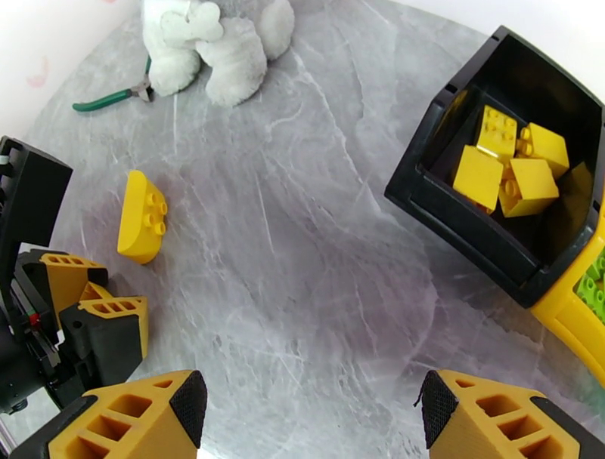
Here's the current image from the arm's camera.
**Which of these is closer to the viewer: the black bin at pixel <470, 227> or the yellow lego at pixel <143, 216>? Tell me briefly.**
The black bin is closest.

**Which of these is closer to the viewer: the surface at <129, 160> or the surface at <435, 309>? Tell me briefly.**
The surface at <435, 309> is closest.

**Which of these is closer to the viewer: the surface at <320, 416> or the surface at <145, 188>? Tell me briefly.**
The surface at <320, 416> is closest.

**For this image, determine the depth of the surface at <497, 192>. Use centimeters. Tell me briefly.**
Depth: 17.7 centimeters.

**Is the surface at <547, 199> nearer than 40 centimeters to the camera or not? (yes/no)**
yes

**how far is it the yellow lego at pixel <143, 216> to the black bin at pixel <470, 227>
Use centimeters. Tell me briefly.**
Somewhere around 20.7 centimeters.

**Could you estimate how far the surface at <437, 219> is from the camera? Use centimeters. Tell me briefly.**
About 17.6 centimeters.

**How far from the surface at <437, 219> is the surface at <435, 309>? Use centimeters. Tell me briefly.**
~5.9 centimeters

